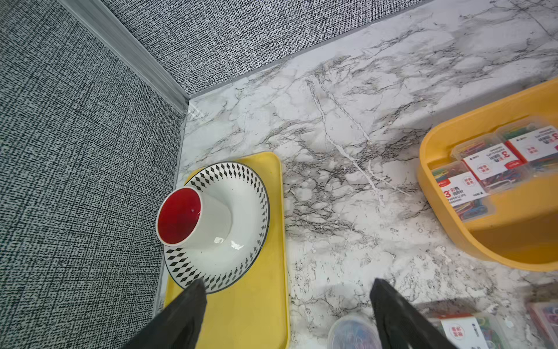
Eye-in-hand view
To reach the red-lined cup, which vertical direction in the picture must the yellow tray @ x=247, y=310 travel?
Up
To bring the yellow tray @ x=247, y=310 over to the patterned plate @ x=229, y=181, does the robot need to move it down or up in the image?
Up
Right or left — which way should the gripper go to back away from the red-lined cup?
Right
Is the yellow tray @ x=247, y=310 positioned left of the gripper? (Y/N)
Y
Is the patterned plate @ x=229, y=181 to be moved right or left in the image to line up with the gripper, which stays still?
Right
